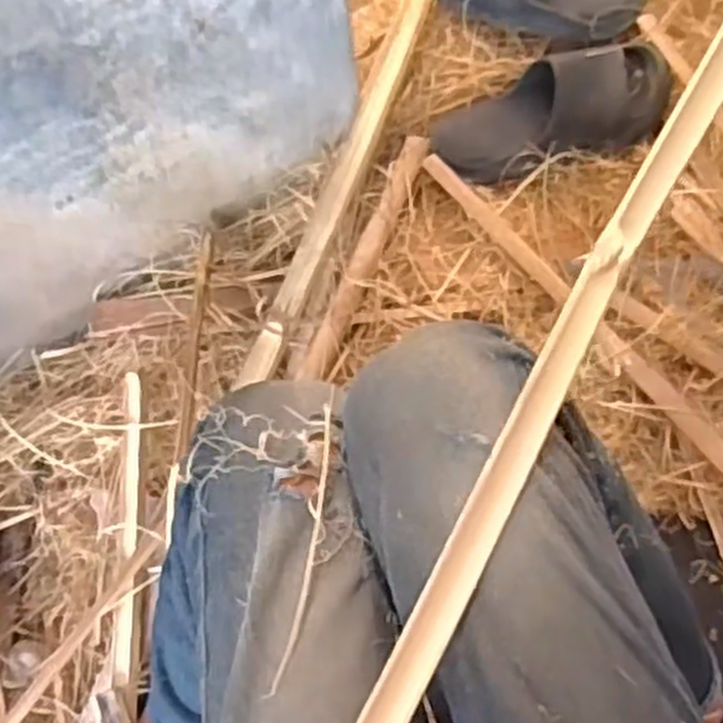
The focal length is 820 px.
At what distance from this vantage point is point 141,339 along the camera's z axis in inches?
36.71

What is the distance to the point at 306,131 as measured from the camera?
0.970 meters

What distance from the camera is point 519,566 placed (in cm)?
40.3

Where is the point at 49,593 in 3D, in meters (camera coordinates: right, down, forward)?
(-0.326, 0.252, 0.877)

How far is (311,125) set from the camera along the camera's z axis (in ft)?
3.174

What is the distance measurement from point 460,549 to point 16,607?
0.643 m

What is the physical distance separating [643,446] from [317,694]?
53.2 centimetres

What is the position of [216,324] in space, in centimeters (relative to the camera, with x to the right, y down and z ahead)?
(-15.3, -3.3, 92.2)

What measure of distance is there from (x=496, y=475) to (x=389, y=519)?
6.5 cm

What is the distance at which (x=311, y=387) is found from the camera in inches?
20.21

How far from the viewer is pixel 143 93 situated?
0.813 meters

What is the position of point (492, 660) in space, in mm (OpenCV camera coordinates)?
(67, 151, 392)

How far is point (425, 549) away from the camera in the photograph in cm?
42.3

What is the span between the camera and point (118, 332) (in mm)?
945

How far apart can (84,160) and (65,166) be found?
1.8cm

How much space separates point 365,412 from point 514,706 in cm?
17.5

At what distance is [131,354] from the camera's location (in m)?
0.935
